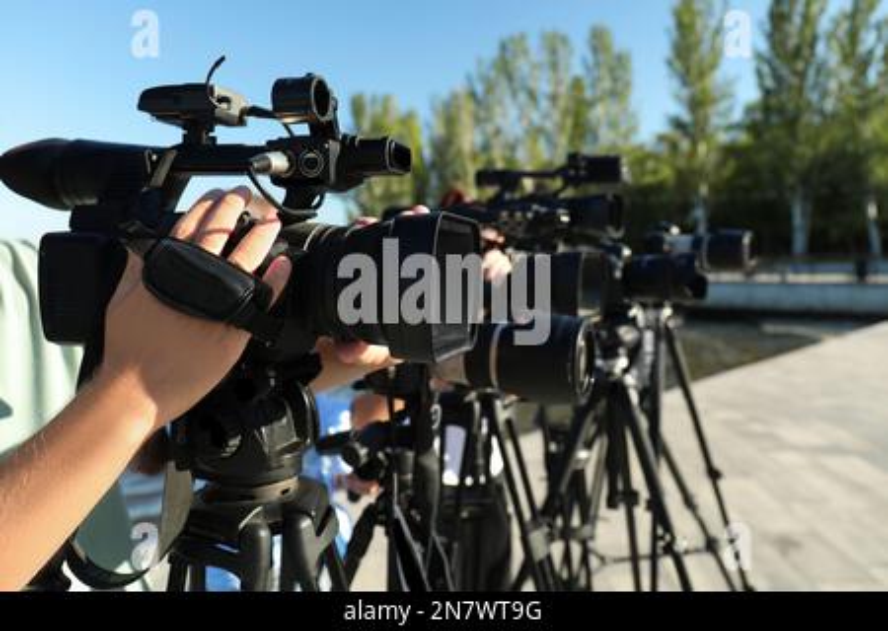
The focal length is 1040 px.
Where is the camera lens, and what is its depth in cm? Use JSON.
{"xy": [383, 284], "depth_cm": 95.0}
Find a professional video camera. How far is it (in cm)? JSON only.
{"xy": [551, 204], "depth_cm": 162.5}
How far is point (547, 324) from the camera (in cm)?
120.4
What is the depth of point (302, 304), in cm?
98.5
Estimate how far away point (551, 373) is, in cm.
118.4
